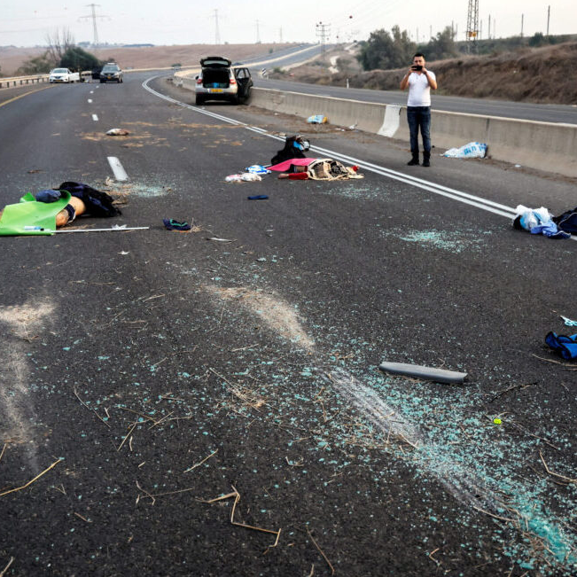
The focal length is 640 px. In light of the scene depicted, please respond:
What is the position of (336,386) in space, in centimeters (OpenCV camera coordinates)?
(27, 55, 352)

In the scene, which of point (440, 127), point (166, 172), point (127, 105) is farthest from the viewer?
point (127, 105)

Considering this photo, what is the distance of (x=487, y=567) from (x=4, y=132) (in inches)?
727

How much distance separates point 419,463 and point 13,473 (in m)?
1.79

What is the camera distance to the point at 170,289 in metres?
5.11

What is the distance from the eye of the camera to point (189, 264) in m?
5.82

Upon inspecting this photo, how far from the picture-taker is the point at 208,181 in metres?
10.2

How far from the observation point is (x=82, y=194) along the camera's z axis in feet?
25.0

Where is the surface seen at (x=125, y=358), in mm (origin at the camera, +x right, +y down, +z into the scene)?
(-987, 424, 3848)

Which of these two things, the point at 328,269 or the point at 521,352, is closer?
the point at 521,352

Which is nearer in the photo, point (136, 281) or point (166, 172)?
point (136, 281)

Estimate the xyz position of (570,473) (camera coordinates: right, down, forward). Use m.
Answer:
(1.22, 0.80, 2.76)

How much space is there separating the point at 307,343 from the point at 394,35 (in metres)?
82.1

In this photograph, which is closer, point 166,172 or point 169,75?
point 166,172

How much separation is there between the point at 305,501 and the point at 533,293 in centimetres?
318

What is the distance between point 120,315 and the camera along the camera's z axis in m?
4.54

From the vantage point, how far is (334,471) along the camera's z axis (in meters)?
2.79

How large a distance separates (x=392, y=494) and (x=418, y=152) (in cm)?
1137

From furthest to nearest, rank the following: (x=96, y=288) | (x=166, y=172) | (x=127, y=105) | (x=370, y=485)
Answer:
(x=127, y=105) → (x=166, y=172) → (x=96, y=288) → (x=370, y=485)

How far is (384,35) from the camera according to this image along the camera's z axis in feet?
259

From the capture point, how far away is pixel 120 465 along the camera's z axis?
2.83m

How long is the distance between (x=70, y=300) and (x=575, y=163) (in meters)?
9.05

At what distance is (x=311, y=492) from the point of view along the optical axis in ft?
8.72
